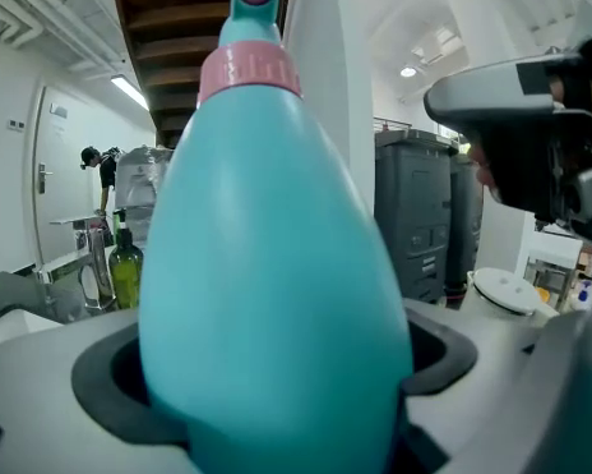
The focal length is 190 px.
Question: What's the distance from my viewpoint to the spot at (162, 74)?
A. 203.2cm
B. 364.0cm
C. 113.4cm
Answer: C

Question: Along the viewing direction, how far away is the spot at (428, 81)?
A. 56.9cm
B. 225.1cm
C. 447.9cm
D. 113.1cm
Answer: C

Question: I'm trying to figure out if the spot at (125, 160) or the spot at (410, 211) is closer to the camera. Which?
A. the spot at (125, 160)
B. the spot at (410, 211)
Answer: B

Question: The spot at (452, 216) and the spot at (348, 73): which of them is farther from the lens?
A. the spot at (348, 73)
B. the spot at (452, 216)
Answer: B

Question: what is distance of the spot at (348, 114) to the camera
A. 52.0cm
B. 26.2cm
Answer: A

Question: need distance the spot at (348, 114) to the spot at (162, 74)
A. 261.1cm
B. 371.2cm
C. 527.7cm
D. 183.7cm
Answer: D

